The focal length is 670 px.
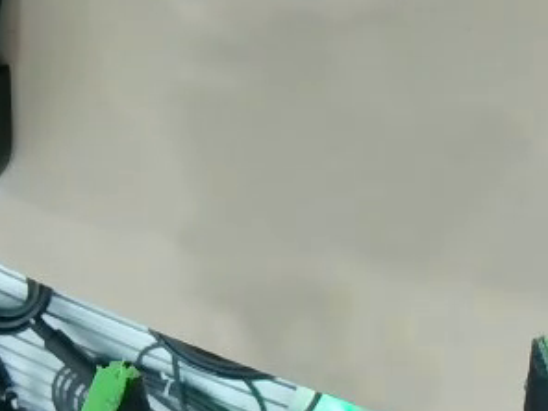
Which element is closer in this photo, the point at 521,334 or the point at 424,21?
the point at 424,21

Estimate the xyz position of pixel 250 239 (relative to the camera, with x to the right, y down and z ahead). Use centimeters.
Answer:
(-1.1, 1.7, 32.7)

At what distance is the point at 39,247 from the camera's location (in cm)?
37.0

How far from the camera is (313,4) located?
0.254 meters

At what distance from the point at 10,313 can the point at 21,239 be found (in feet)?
0.970

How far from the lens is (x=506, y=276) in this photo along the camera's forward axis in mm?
301

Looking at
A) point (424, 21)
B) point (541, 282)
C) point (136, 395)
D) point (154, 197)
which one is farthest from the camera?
point (154, 197)

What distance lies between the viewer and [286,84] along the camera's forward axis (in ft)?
0.907

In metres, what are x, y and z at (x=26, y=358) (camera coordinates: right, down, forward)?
(-0.271, 0.164, 0.687)

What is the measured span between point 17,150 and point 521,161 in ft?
0.810

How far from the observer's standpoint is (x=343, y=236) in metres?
0.311

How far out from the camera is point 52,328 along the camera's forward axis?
637 millimetres

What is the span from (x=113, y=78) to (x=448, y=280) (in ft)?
0.597

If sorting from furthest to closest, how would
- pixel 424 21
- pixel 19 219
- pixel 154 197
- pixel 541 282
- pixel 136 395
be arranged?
pixel 19 219
pixel 154 197
pixel 541 282
pixel 424 21
pixel 136 395

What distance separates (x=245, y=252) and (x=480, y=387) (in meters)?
0.148

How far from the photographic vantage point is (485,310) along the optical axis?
0.315 metres

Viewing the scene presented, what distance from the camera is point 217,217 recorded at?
1.064ft

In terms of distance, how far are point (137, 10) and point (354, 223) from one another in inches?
5.33

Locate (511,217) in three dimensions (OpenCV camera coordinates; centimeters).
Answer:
(10.4, 0.5, 28.3)

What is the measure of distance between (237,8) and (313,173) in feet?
0.263

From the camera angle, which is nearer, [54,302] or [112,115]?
[112,115]

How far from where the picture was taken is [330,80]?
27.0 centimetres

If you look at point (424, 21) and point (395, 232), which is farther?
point (395, 232)
